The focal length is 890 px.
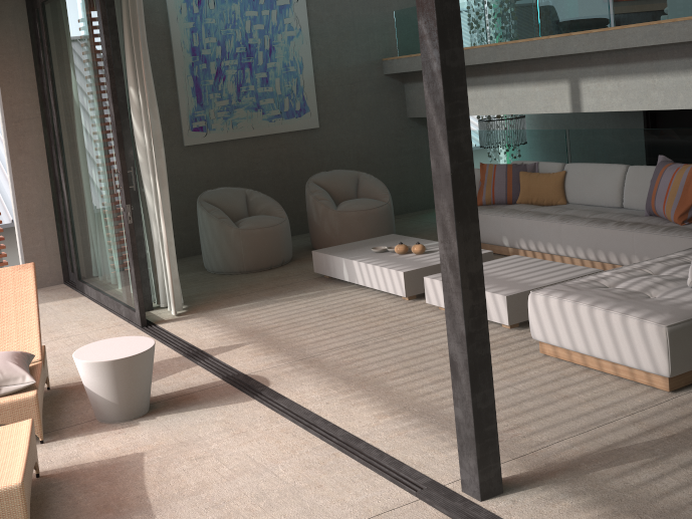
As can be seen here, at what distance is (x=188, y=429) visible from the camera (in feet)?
16.1

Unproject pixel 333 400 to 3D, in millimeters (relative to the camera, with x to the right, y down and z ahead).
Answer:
(-72, 783, 5092)

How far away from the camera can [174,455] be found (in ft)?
15.0

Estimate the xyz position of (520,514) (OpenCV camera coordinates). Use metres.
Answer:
(0.68, 1.00, 3.68)

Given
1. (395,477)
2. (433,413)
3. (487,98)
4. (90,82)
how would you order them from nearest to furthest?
1. (395,477)
2. (433,413)
3. (90,82)
4. (487,98)

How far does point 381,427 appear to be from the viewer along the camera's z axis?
465 cm

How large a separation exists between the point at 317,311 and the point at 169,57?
3.93 m

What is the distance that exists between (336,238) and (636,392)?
4701mm

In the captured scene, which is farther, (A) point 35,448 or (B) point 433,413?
(B) point 433,413

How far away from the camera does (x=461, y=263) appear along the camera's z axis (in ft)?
11.8

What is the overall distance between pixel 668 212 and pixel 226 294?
3.70 m

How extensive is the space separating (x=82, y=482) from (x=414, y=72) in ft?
25.0

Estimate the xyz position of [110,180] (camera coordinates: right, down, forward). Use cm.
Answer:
(-192, -64, 711)

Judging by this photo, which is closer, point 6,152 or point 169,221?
point 169,221

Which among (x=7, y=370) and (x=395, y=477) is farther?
(x=7, y=370)

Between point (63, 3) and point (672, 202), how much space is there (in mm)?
5284

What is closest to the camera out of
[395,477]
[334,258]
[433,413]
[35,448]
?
[395,477]

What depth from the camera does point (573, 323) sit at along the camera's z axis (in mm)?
5160

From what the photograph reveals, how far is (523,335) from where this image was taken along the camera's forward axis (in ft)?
19.5

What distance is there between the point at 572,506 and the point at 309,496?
43.5 inches

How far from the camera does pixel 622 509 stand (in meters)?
3.65

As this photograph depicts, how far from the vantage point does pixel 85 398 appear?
5.56 m

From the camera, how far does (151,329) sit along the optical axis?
6980 mm
